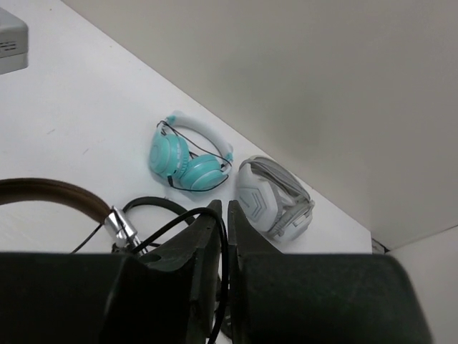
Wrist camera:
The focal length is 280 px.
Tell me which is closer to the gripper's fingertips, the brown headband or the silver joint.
the silver joint
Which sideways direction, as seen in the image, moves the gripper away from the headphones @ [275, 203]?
left
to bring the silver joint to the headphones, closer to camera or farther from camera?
farther
